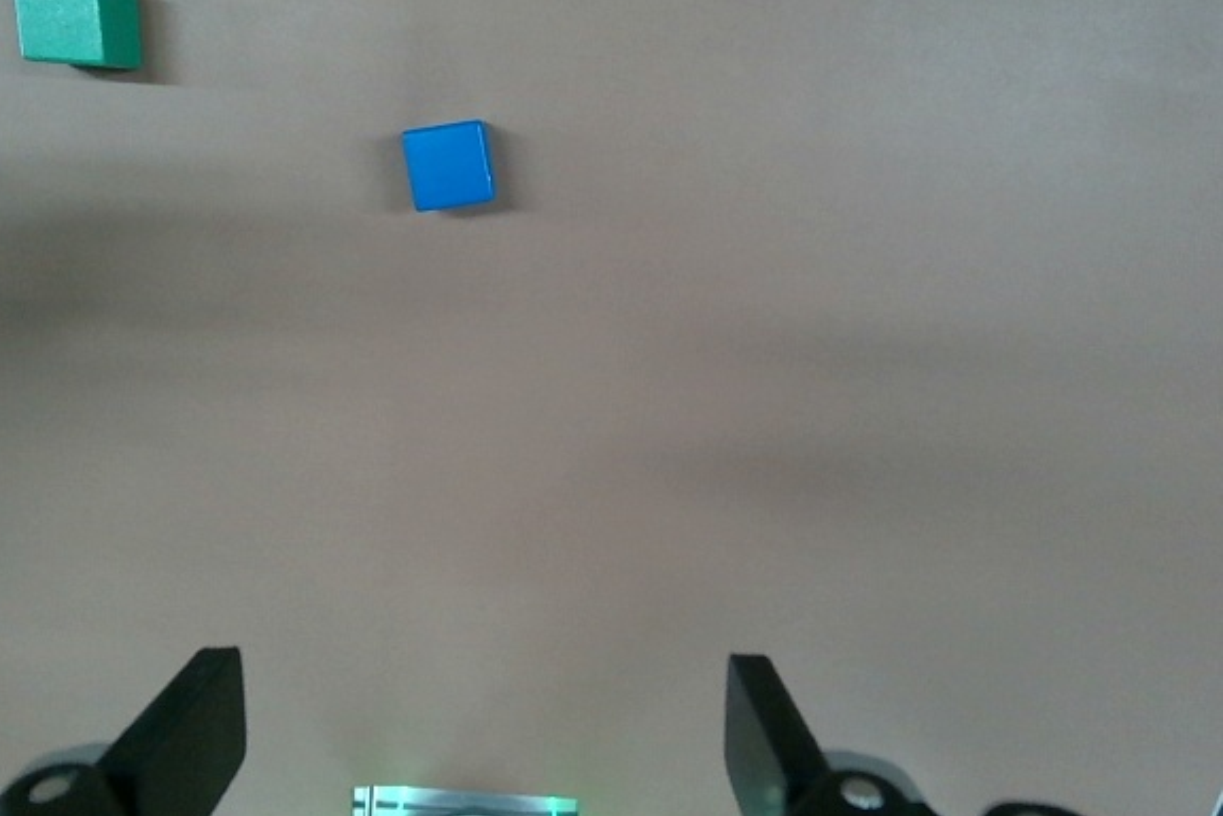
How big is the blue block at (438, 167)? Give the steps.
Physical span ≈ 5.0 cm
Endpoints: (409, 172), (489, 160)
Apparent span = sqrt((489 - 409)^2 + (172 - 160)^2) = 81 px
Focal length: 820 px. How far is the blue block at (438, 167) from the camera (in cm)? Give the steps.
Depth = focal length * physical span / apparent span = 820 * 5.0 / 81 = 50.6 cm
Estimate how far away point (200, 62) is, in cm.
52.9
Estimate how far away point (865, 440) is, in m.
0.62
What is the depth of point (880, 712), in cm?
69.6
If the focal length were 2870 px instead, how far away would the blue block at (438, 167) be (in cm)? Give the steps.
Depth = focal length * physical span / apparent span = 2870 * 5.0 / 81 = 177.2 cm
